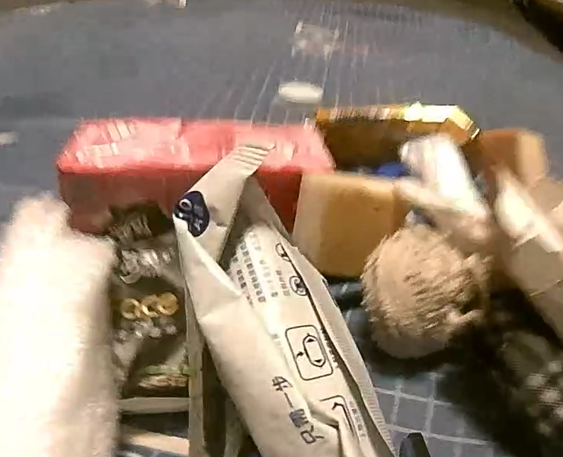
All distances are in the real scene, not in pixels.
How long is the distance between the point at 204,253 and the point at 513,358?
10.5cm

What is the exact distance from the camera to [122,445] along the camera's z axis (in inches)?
5.38

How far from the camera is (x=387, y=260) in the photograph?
15.9 cm

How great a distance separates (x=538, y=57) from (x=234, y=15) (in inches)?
19.58

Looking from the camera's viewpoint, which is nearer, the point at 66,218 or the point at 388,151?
the point at 66,218

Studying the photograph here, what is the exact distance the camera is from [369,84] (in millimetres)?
436

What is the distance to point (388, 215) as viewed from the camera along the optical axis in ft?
0.607

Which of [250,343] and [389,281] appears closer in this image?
[250,343]

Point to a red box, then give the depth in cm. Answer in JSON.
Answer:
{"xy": [179, 157], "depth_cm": 21.3}

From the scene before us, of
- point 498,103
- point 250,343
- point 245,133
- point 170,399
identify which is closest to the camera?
point 250,343

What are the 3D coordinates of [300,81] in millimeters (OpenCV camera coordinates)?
(15, -138, 423)

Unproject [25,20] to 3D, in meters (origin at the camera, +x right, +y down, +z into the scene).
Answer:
(-0.476, -0.415, 0.719)

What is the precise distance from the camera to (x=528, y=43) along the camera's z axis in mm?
928

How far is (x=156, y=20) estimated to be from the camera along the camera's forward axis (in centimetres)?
62.9

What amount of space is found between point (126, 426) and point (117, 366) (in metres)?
0.021

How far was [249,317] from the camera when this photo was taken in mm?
114

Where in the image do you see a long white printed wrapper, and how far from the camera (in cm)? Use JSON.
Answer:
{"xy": [286, 355], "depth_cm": 11.2}

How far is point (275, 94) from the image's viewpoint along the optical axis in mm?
391

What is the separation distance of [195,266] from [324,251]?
0.260 feet
